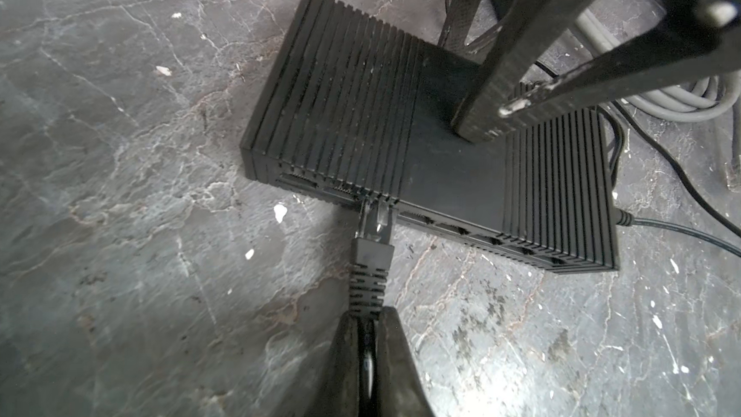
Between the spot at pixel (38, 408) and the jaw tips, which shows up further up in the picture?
In the picture, the jaw tips appear further up.

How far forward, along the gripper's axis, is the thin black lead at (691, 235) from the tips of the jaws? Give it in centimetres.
Approx. 7.0 cm.

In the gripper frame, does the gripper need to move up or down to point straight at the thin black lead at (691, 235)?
The gripper should go down.

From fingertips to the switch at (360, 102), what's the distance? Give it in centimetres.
Something like 7.3 cm.

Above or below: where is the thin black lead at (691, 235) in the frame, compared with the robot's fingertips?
The thin black lead at (691, 235) appears above the robot's fingertips in the frame.

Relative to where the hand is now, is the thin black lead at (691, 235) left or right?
right

